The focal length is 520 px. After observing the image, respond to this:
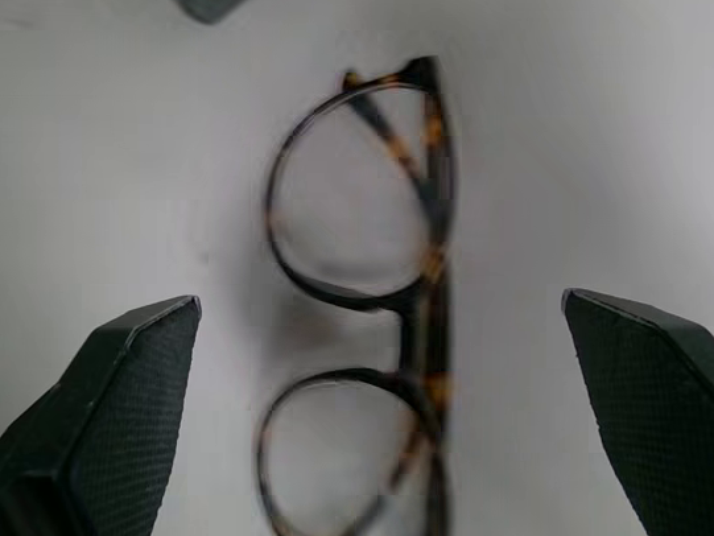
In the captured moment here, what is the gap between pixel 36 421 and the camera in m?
0.059

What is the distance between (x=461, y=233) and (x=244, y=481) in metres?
0.083

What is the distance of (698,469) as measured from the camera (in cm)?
6.7

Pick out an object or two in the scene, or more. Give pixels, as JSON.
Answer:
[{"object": "glasses", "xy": [409, 338]}]

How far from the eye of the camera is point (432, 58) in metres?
0.138

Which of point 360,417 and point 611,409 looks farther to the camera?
point 360,417

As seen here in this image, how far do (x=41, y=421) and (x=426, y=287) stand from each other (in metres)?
0.096

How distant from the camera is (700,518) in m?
0.067

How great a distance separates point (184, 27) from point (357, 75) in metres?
0.047

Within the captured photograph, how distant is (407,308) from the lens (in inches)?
5.34

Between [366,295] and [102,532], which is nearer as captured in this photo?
[102,532]

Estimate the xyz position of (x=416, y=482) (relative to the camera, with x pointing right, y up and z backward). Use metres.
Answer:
(0.015, -0.054, -0.132)

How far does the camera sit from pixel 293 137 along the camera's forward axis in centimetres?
13.4

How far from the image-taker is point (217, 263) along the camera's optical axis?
0.434ft

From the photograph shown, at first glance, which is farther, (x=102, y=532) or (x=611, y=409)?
(x=611, y=409)

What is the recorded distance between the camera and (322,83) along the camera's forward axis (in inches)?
5.32

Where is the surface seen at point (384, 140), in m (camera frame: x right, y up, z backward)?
(0.007, 0.033, -0.136)
